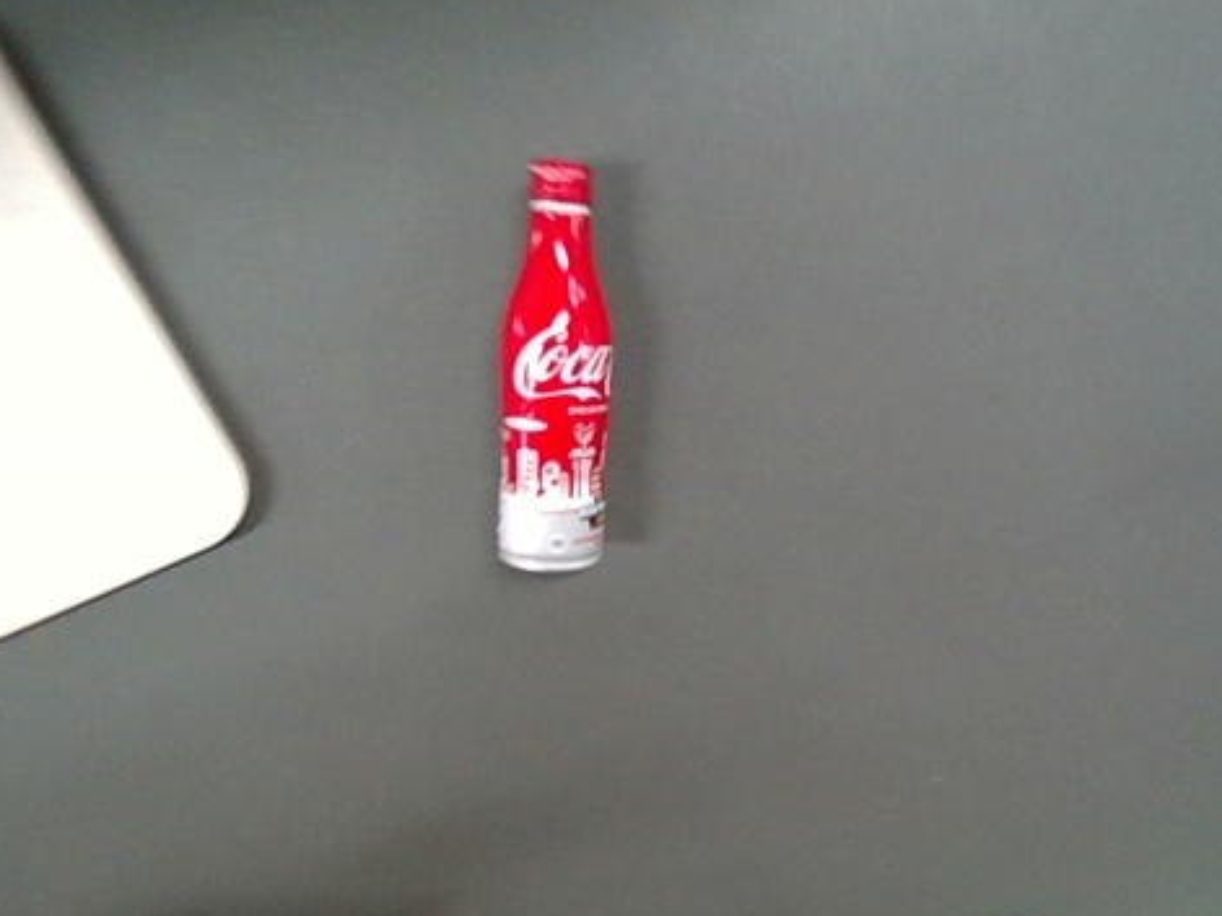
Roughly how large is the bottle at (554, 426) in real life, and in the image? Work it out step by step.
Actual size: about 18.4 cm
Edge pixels: (552, 572), (559, 162)
Size in pixels = sqrt((559 - 552)^2 + (572 - 162)^2) = 410 px
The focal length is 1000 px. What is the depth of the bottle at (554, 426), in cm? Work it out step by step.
Depth = focal length * actual size / size in pixels = 1000 * 18.4 / 410 = 44.9 cm
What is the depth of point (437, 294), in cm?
48.0
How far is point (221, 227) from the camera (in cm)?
46.4
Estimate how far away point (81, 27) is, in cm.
43.5
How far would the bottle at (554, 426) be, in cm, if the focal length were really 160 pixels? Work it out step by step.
Depth = focal length * actual size / size in pixels = 160 * 18.4 / 410 = 7.2 cm
